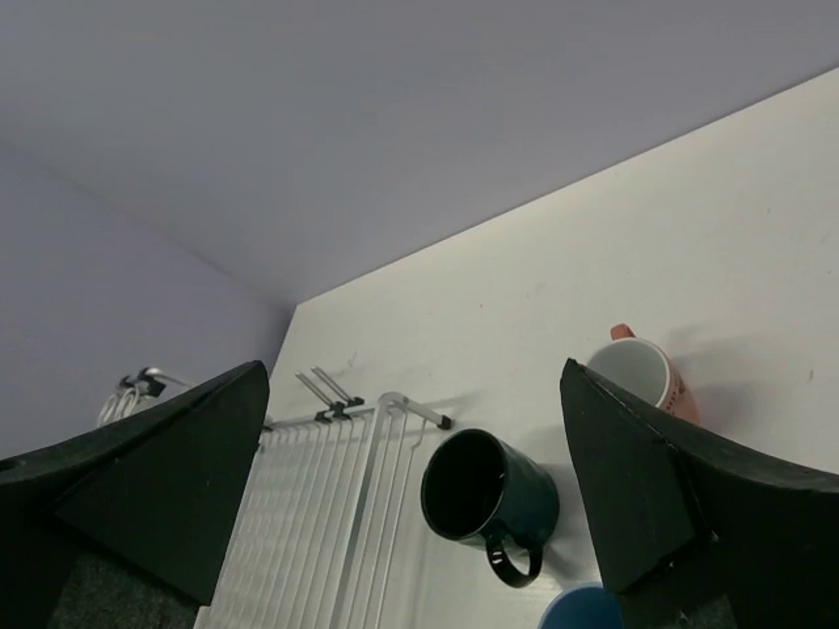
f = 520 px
The mug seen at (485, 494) fixed: must the gripper move left to align with it? Answer in JSON.
Answer: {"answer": false}
For avoiding the blue cup, which lateral direction is correct for the gripper? Answer in JSON.
Answer: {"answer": "left"}
Would you say the blue cup is farther from the viewer than the mug, or closer to the viewer? Answer in JSON.
Answer: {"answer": "closer"}
